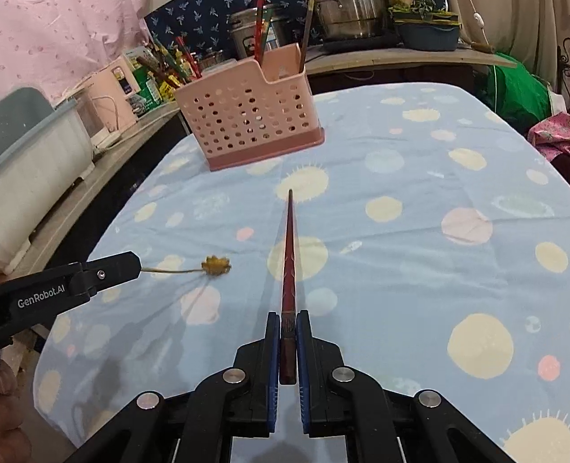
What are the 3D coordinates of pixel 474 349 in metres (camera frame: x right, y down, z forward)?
(0.121, 0.073, 0.136)

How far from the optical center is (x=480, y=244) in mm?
188

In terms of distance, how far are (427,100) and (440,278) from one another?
1.301 ft

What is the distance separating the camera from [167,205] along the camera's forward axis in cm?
39.9

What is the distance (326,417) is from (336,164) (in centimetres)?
30.3

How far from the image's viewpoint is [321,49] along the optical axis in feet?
3.35

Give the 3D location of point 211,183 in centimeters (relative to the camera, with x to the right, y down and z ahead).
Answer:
(-10.9, -7.3, 40.1)

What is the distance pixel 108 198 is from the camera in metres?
0.69

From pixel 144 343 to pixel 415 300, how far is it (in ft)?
0.77

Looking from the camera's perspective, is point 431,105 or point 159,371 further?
point 431,105

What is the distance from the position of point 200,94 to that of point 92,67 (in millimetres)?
922

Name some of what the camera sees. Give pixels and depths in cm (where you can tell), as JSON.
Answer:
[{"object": "basket", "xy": [249, 119], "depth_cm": 36.6}, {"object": "dark red chopstick", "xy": [287, 256]}]

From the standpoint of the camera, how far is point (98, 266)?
0.451ft

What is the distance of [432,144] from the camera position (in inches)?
12.05

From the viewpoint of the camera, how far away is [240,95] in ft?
1.12

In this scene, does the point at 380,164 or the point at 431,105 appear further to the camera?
the point at 431,105

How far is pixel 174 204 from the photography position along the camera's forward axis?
39.3cm

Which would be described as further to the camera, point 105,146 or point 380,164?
point 105,146
